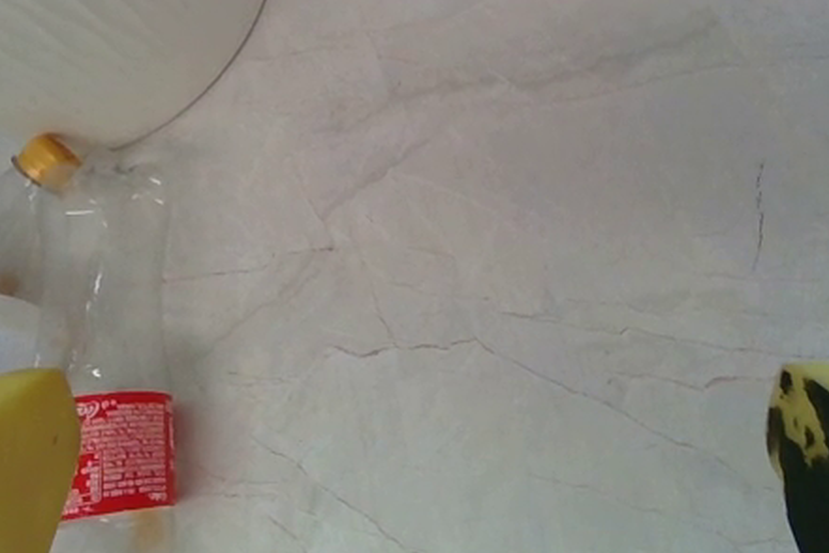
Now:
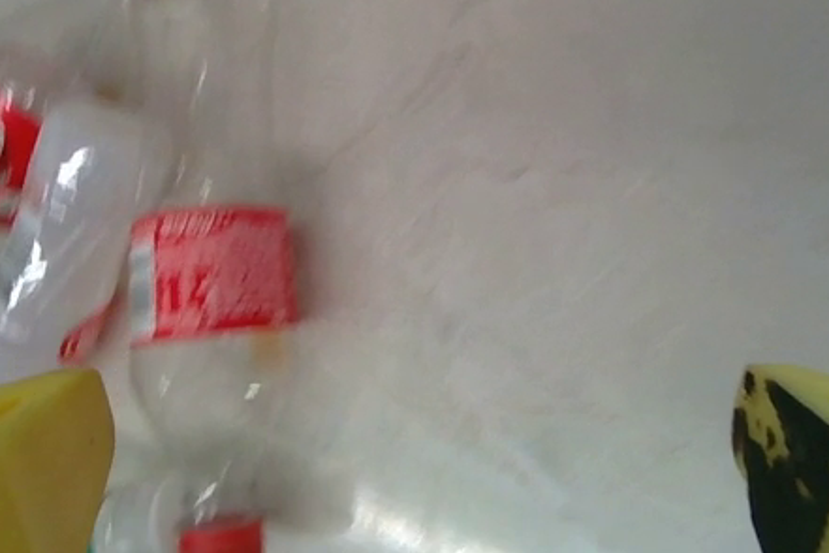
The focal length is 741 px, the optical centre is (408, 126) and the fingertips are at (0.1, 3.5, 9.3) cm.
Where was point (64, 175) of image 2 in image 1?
out of view
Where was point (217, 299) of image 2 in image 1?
[99, 482]
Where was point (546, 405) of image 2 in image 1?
out of view
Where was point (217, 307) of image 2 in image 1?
[98, 489]
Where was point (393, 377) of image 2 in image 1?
[265, 548]
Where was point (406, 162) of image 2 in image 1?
[280, 345]
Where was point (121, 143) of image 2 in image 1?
[18, 331]
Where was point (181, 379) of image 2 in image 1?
out of view
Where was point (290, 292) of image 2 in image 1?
[171, 471]
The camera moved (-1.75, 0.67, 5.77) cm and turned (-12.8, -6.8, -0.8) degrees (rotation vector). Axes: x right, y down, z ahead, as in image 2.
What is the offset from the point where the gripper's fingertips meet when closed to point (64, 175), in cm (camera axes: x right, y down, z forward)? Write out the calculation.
In image 1: out of view, so can't triangulate
Estimated depth ~ 30.7 cm
Right of the camera = (x - centre x) * depth / focal length = (64 - 408) * 30.7 / 741 = -14.3 cm
Down from the camera = (y - centre y) * depth / focal length = (175 - 126) * 30.7 / 741 = 2.0 cm
From the fingertips = (right, down, depth) - fingertips = (-14.3, 2.0, 30.7) - (0.1, 3.5, 9.3) = (-14.4, -1.5, 21.4) cm
Between the fingers? no
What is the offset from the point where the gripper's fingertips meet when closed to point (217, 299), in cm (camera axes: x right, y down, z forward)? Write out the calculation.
In image 1: (99, 482)
Lens distortion: small, but there's too little parallax to triangulate reliably
Estimated depth ~ 26.4 cm
Right of the camera = (x - centre x) * depth / focal length = (217 - 408) * 26.4 / 741 = -6.8 cm
Down from the camera = (y - centre y) * depth / focal length = (299 - 126) * 26.4 / 741 = 6.2 cm
From the fingertips = (right, down, depth) - fingertips = (-6.8, 6.2, 26.4) - (0.1, 3.5, 9.3) = (-6.9, 2.7, 17.1) cm
Between the fingers? no
